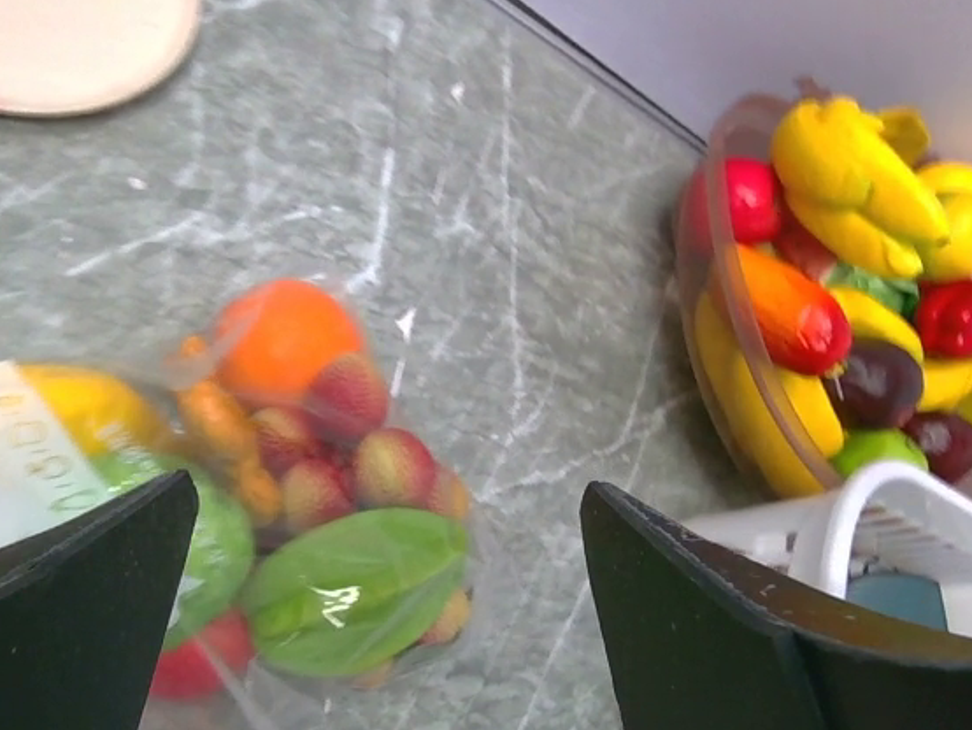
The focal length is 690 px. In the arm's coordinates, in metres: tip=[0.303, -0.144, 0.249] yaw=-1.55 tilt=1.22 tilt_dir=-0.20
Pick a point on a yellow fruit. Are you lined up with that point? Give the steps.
Yellow fruit: at (753, 425)
Going straight down, the gripper lands at: (218, 537)
Gap right in the image ≈ 0.366 m
Gap up in the image ≈ 0.101 m
Image right, in the arm's axes = (cos(yaw), sin(yaw)) = (cos(-1.55), sin(-1.55)) = (0.021, -1.000)
Image up, in the arm's axes = (-sin(yaw), cos(yaw)) = (1.000, 0.021)
Move = gap right × image right + gap up × image up = 0.366 × (0.021, -1.000) + 0.101 × (1.000, 0.021) = (0.109, -0.364) m
Goal = tip + move = (0.303, -0.144) + (0.109, -0.364) = (0.412, -0.508) m
Distance to move = √(0.109² + (-0.364)²) = 0.380 m
Lined up (within 0.02 m)? 0.380 ≥ 0.02, so no
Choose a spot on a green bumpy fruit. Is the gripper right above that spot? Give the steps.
Green bumpy fruit: at (351, 592)
Going straight down, the gripper lands at: (218, 537)
Gap right in the image ≈ 0.052 m
Gap up in the image ≈ -0.018 m
Image right, in the arm's axes = (cos(yaw), sin(yaw)) = (cos(-1.55), sin(-1.55)) = (0.021, -1.000)
Image up, in the arm's axes = (-sin(yaw), cos(yaw)) = (1.000, 0.021)
Move = gap right × image right + gap up × image up = 0.052 × (0.021, -1.000) + (-0.018) × (1.000, 0.021) = (-0.017, -0.052) m
Goal = tip + move = (0.303, -0.144) + (-0.017, -0.052) = (0.286, -0.196) m
Distance to move = √((-0.017)² + (-0.052)²) = 0.055 m
Lined up (within 0.02 m)? 0.055 ≥ 0.02, so no
